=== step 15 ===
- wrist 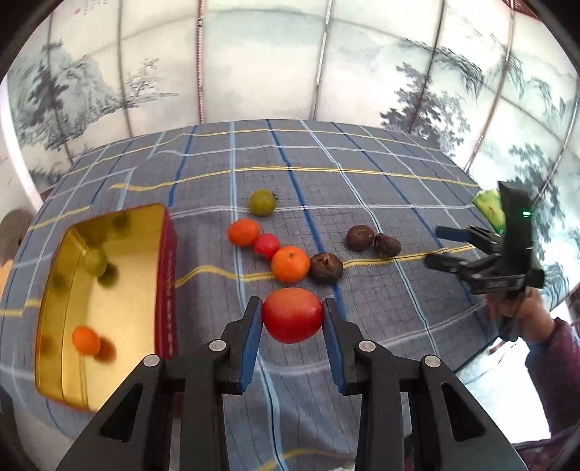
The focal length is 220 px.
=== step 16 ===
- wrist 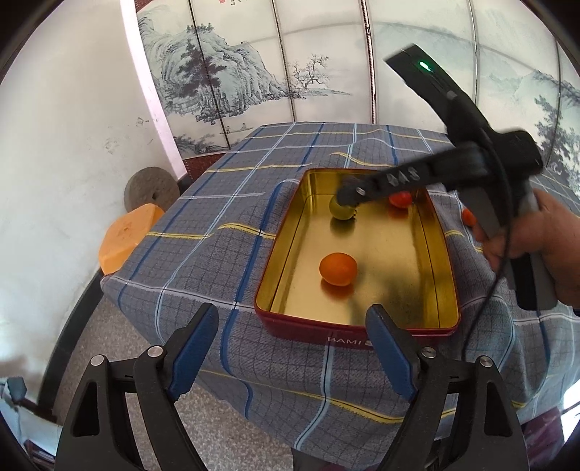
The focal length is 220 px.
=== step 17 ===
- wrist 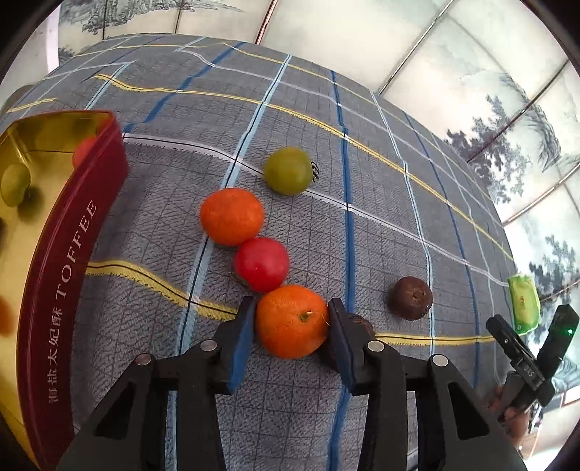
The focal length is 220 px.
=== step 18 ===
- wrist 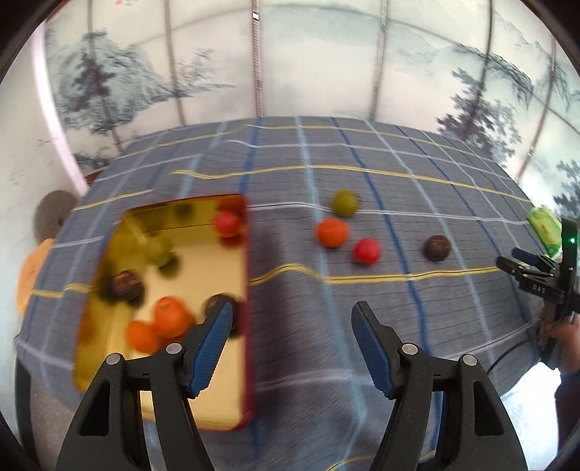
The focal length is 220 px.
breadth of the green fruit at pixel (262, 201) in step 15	4.1 cm
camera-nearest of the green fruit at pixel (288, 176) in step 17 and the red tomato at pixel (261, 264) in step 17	the red tomato
